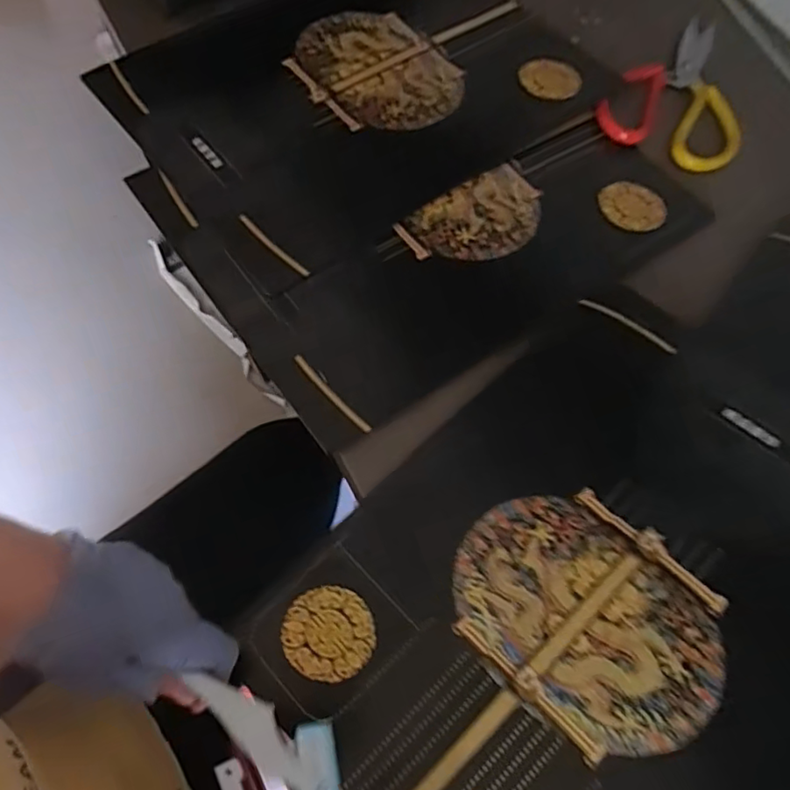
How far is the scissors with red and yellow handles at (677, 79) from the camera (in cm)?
54.8
